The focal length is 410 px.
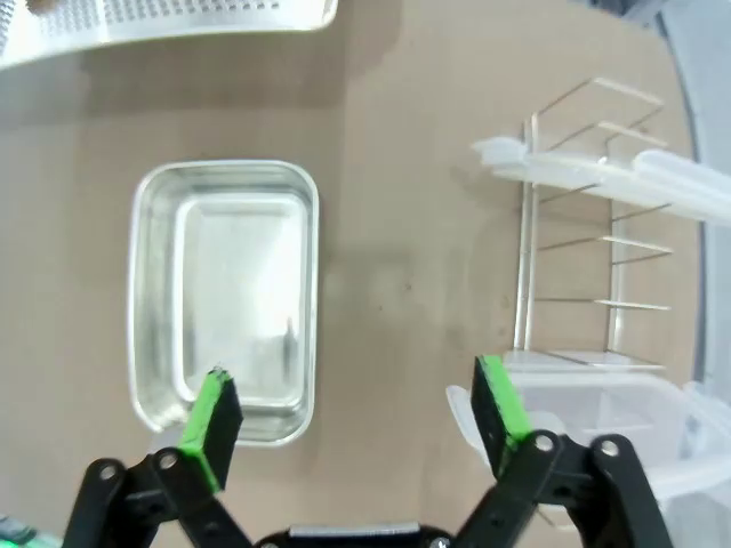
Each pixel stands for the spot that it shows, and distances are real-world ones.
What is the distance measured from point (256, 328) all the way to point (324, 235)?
8.8 centimetres

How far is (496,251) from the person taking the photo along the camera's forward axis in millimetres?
313

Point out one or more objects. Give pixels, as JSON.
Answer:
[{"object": "wire rack", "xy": [583, 263]}]

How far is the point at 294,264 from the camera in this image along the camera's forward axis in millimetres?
309

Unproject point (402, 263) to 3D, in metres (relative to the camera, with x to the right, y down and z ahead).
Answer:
(0.025, -0.012, 0.312)

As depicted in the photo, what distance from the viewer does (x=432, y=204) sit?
0.316 meters

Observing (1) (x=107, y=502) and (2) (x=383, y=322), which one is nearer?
(1) (x=107, y=502)

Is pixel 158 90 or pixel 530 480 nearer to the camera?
pixel 530 480

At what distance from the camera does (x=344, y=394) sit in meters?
0.302

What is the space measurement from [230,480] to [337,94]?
1.083ft

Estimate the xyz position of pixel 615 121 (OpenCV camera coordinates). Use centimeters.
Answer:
(23.1, -14.9, 32.3)

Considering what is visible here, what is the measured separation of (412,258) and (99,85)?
0.369 metres

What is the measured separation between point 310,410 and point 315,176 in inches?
7.05

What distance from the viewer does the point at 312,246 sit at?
300 millimetres

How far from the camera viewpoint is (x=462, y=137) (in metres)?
0.320

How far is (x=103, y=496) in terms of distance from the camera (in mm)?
71

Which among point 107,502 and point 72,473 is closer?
point 107,502

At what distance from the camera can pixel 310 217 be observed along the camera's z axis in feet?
1.008
